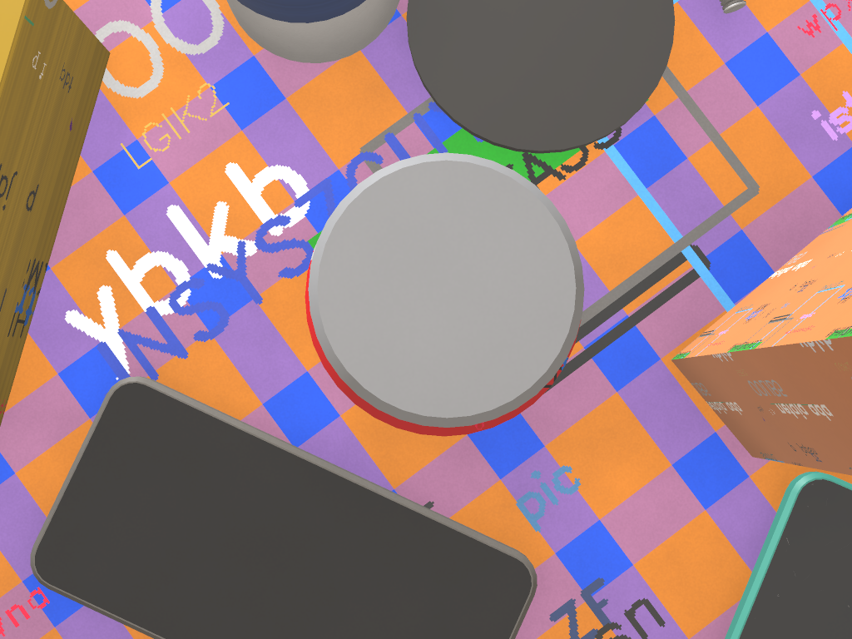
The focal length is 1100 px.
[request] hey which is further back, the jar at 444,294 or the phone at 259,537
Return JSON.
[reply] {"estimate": "phone"}
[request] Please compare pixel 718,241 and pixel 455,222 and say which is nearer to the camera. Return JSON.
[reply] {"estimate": "pixel 455,222"}
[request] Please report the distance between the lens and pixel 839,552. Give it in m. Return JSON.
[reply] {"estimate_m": 0.349}
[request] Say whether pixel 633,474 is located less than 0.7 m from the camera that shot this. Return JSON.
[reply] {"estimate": true}
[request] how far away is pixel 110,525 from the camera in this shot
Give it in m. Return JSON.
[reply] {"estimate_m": 0.347}
